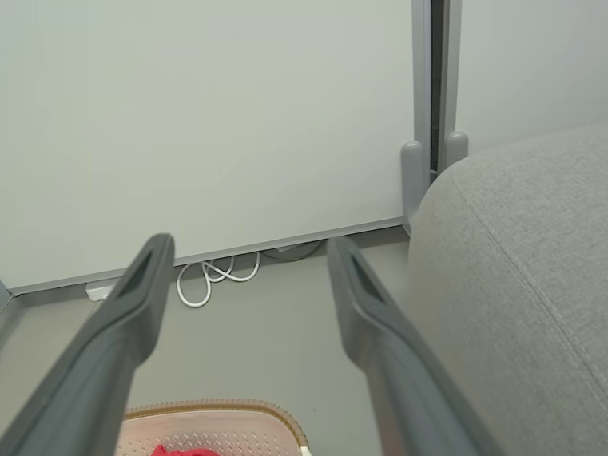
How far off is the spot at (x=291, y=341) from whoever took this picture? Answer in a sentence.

The camera sees the spot at (x=291, y=341) at a depth of 71.5 cm.

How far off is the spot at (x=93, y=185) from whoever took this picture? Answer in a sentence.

The camera sees the spot at (x=93, y=185) at a depth of 72.3 cm.

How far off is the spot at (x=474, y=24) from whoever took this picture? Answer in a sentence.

The camera sees the spot at (x=474, y=24) at a depth of 64.6 cm.

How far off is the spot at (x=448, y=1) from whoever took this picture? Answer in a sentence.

The camera sees the spot at (x=448, y=1) at a depth of 62.1 cm.

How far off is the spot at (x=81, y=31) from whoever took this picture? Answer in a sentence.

The camera sees the spot at (x=81, y=31) at a depth of 57.7 cm.

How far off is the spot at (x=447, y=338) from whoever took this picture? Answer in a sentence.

The camera sees the spot at (x=447, y=338) at a depth of 39.9 cm.

